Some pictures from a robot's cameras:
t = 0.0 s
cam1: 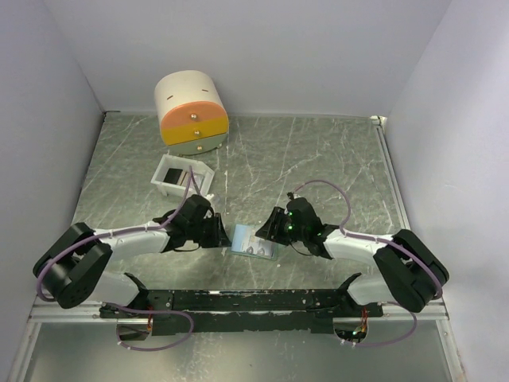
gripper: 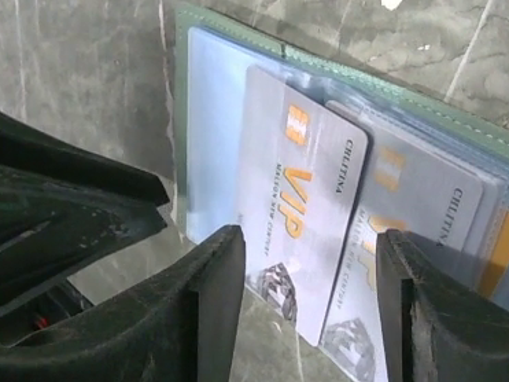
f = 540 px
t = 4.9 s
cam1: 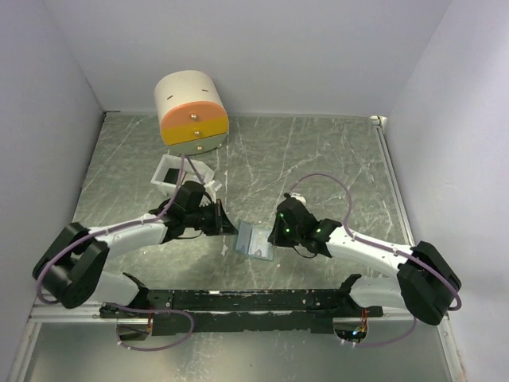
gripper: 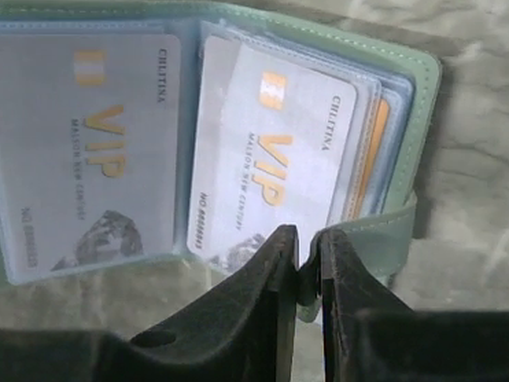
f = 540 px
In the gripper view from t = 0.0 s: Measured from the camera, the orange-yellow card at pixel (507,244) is 129 mm away.
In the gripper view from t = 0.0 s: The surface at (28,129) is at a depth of 236 mm.
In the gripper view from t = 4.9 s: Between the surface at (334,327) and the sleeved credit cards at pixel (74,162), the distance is 126 mm.
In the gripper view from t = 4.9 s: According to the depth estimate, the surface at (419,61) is 148 mm from the camera.
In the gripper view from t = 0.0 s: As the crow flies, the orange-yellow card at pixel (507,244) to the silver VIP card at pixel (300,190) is 68 mm.
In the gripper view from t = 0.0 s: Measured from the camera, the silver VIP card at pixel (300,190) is 175 mm away.
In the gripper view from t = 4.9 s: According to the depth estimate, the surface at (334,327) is 83 mm from the camera.
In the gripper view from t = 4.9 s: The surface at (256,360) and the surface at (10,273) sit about 148 mm from each other.
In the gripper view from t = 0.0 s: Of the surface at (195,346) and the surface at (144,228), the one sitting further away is the surface at (144,228).
